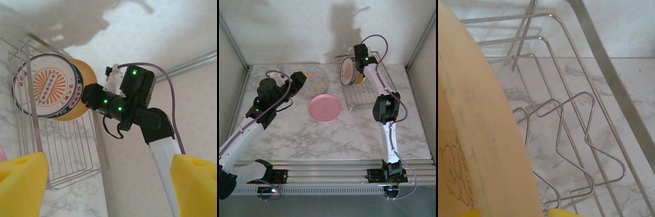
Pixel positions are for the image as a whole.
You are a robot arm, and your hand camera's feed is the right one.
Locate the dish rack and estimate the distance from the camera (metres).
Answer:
(603, 90), 0.351 metres

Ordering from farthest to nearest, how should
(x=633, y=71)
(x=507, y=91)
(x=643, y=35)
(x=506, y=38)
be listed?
(x=633, y=71) > (x=643, y=35) > (x=507, y=91) > (x=506, y=38)

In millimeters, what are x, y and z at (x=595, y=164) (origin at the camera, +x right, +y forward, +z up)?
(60, 302, -69)

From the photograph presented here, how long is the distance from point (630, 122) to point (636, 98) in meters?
0.181

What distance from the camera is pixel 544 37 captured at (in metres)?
0.289

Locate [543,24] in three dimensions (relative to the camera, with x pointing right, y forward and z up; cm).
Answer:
(-0.4, 26.7, 9.0)

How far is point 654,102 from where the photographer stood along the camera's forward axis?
38.2 cm

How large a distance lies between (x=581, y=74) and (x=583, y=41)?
45 mm

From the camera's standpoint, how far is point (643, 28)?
0.330 m

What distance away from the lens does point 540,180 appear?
0.871 ft

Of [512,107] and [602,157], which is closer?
[512,107]

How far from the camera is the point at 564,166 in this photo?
0.283 metres

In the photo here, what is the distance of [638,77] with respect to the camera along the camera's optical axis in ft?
1.276

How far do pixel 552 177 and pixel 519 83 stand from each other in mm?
119

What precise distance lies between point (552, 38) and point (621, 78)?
0.134m

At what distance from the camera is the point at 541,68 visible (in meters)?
0.323

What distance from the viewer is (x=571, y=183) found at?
0.278 metres
